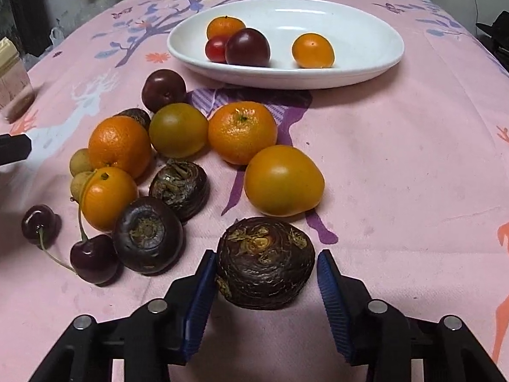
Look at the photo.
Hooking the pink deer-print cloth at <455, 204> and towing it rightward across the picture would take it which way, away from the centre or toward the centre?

away from the centre

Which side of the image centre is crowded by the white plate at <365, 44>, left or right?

right

